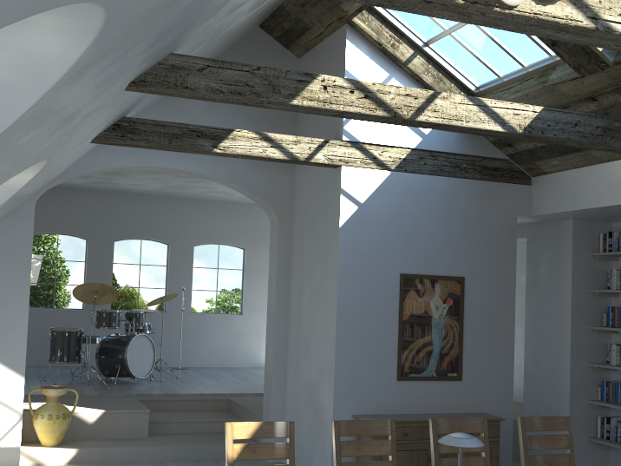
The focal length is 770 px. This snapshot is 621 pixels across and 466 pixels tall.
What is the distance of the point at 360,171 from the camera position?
296 inches

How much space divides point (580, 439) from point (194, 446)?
163 inches

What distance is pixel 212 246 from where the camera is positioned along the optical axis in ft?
44.7

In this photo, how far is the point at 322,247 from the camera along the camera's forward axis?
7.75 meters

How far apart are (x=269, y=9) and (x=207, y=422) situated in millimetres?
4755

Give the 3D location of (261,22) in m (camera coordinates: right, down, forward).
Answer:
(-0.53, -2.26, 8.28)

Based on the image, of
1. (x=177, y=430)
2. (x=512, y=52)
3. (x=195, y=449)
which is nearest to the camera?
(x=512, y=52)

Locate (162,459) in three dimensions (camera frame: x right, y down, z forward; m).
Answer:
(-1.58, 2.42, 8.13)

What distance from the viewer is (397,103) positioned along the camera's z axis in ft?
17.9

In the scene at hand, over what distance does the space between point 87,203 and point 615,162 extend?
28.1ft

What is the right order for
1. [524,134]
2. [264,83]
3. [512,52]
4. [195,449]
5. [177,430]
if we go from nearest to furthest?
1. [264,83]
2. [524,134]
3. [512,52]
4. [195,449]
5. [177,430]

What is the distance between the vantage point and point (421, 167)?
779cm

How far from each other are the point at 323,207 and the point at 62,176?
2650 mm

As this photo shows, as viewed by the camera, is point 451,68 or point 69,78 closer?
point 69,78

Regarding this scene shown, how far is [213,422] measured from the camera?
29.9 ft

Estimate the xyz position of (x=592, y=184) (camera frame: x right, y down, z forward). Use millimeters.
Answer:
(2680, -460, 7449)

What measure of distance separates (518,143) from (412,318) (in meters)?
2.06

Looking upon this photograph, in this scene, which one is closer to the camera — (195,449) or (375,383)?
(375,383)

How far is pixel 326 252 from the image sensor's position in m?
7.64

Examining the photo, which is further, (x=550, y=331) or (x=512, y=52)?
(x=550, y=331)

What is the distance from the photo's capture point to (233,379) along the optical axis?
38.1 feet

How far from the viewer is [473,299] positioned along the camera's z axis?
25.9 ft

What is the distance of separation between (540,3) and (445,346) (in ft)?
16.4
